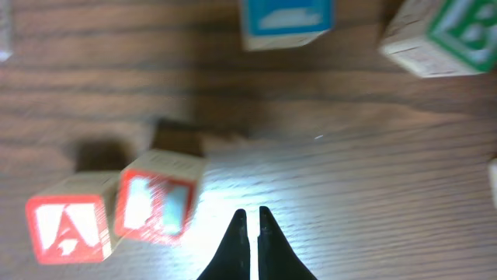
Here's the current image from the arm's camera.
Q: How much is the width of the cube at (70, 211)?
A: 3.2 cm.
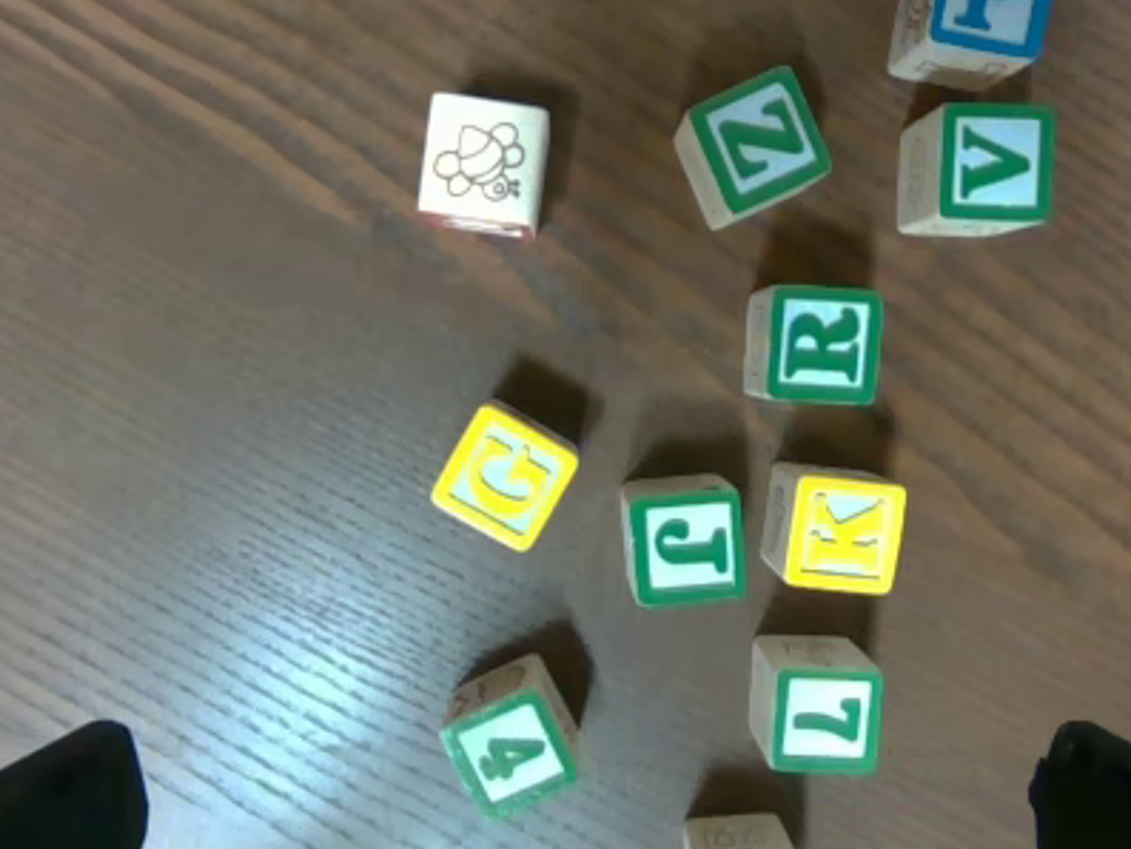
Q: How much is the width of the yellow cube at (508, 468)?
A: 2.9 cm.
